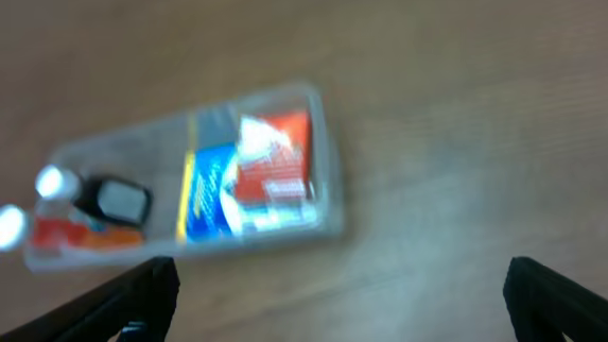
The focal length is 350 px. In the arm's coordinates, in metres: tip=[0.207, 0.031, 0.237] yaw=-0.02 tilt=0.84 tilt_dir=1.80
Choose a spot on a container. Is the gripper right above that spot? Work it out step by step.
Container: at (138, 152)
Where the gripper would land: (409, 284)
Gap right in the image ≈ -0.301 m
Gap up in the image ≈ 0.142 m
Image right, in the arm's axes = (cos(yaw), sin(yaw)) = (cos(-0.02), sin(-0.02)) = (1.000, -0.020)
Image up, in the arm's axes = (-sin(yaw), cos(yaw)) = (0.020, 1.000)
Move = gap right * image right + gap up * image up = -0.301 * (1.000, -0.020) + 0.142 * (0.020, 1.000) = (-0.298, 0.148) m
New position = tip + move = (0.207, 0.031) + (-0.298, 0.148) = (-0.091, 0.179) m
Distance to move = sqrt((-0.298)^2 + 0.148^2) = 0.333 m
Lined up (within 0.02 m)? 0.333 >= 0.02, so no
